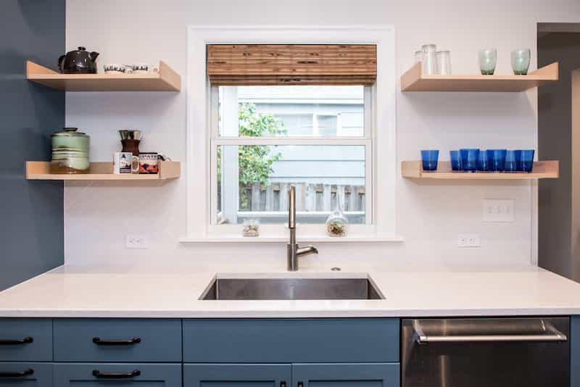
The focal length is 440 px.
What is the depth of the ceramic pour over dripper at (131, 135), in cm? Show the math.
Endpoints: (119, 134), (141, 134)
Actual size ≈ 10.6 cm
Apparent size = 141 - 119 = 22 px
Depth = focal length * actual size / apparent size = 440 * 10.6 / 22 = 212.0 cm
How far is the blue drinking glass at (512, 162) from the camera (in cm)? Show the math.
Endpoints: (512, 150), (511, 172)
Actual size ≈ 10.4 cm
Apparent size = sqrt((512 - 511)^2 + (172 - 150)^2) = 22 px
Depth = focal length * actual size / apparent size = 440 * 10.4 / 22 = 208.0 cm
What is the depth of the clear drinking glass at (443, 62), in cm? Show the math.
Endpoints: (443, 50), (443, 75)
Actual size ≈ 11.6 cm
Apparent size = 75 - 50 = 25 px
Depth = focal length * actual size / apparent size = 440 * 11.6 / 25 = 204.2 cm
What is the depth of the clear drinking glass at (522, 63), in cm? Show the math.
Endpoints: (520, 48), (520, 75)
Actual size ≈ 12.2 cm
Apparent size = 75 - 48 = 27 px
Depth = focal length * actual size / apparent size = 440 * 12.2 / 27 = 198.8 cm
